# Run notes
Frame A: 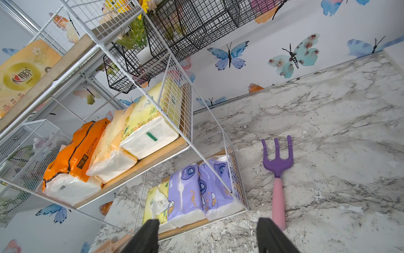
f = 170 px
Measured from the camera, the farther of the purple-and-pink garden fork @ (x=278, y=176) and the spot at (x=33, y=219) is the spot at (x=33, y=219).
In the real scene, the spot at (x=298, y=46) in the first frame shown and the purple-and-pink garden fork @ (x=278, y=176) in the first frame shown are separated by 39.4 cm, point to point.
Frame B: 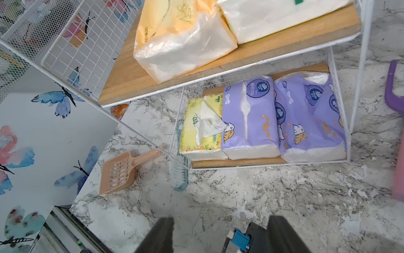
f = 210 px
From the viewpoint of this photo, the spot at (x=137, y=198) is 50.8 cm away.
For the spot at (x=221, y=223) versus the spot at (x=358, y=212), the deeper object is the spot at (x=221, y=223).
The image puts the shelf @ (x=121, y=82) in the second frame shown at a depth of 27.1 cm.
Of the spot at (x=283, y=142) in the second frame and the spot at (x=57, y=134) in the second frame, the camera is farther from the spot at (x=57, y=134) in the second frame.
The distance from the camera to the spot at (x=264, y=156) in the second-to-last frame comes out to 45.0 cm.
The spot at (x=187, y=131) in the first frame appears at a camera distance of 26.7 cm.
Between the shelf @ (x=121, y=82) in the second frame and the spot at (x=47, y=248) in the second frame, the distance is 54.6 cm.
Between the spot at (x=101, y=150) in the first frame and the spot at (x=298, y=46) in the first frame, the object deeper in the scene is the spot at (x=298, y=46) in the first frame.
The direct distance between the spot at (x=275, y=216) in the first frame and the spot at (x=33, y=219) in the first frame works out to 78.3 cm.
